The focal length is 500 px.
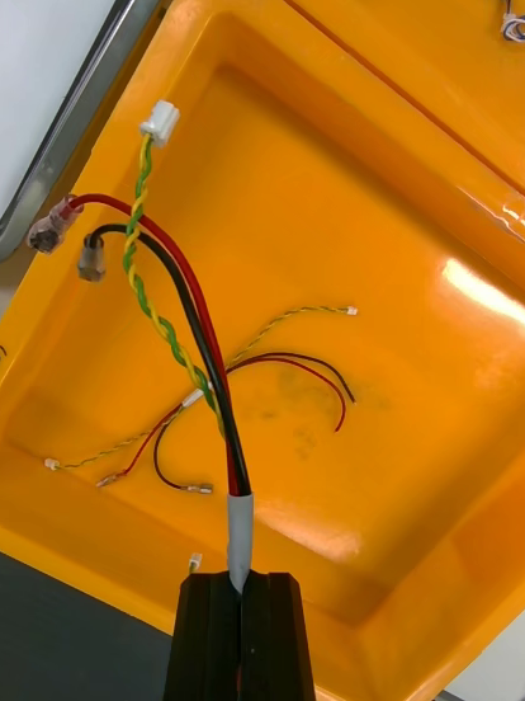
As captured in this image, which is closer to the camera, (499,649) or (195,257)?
(195,257)

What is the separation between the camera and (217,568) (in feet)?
1.15

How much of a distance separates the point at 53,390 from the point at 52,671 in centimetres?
91.1

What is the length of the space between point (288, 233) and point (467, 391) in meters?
0.16

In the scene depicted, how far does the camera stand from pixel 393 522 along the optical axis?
361 mm

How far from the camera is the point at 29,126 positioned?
0.863 feet

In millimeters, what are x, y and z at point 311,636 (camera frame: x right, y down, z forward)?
(34, 203, 356)

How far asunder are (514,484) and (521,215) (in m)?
0.20

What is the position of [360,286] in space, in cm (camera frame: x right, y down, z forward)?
(5.9, -3.9, 30.4)

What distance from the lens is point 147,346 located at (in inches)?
12.09

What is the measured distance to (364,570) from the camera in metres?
0.37

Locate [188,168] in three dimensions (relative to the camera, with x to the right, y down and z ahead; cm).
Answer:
(-4.1, -10.2, 27.6)

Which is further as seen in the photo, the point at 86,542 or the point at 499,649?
the point at 499,649

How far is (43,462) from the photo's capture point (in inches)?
12.87

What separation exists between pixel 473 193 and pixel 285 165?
0.10m

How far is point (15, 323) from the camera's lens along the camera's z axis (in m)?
0.23

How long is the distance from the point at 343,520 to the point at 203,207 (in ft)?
0.76

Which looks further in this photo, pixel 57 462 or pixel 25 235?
pixel 57 462

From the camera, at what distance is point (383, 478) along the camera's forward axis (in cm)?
34.8

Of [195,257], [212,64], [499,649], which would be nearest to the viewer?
[212,64]

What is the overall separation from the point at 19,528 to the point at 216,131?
0.25 meters

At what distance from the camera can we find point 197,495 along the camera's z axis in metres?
0.34

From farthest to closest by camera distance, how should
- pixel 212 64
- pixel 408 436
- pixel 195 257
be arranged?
pixel 408 436 > pixel 195 257 > pixel 212 64
